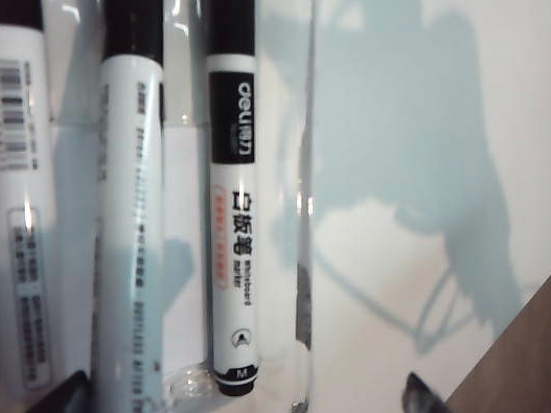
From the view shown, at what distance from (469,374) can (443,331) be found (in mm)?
60

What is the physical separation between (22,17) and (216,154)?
0.061 meters

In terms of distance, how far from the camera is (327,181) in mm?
206

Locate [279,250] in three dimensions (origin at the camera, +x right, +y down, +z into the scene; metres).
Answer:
(0.002, 0.018, 0.191)

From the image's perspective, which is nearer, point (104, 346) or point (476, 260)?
point (104, 346)

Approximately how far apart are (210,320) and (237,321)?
0.012 meters

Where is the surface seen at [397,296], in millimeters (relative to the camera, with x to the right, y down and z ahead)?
(66, 49, 256)

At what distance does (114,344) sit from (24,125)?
5.2 cm

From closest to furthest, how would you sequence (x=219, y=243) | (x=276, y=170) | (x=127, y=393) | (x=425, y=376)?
(x=127, y=393) < (x=219, y=243) < (x=276, y=170) < (x=425, y=376)

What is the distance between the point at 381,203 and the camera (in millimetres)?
234

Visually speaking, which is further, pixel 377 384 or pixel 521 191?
pixel 521 191

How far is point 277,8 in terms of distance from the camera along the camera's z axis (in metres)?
0.174

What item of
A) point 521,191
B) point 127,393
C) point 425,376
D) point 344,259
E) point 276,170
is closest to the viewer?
point 127,393

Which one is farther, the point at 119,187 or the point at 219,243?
the point at 219,243

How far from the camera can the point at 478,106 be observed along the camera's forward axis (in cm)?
28.9

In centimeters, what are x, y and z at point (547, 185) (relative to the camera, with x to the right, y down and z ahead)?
(22.4, -1.7, 38.6)

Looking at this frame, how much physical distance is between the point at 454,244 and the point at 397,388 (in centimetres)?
9.3

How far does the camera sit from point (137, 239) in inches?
4.20

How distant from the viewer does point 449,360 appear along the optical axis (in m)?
0.305

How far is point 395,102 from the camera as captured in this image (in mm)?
231

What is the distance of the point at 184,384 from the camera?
0.162m

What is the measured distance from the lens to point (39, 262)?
0.372 ft

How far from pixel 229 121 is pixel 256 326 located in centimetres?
7.1
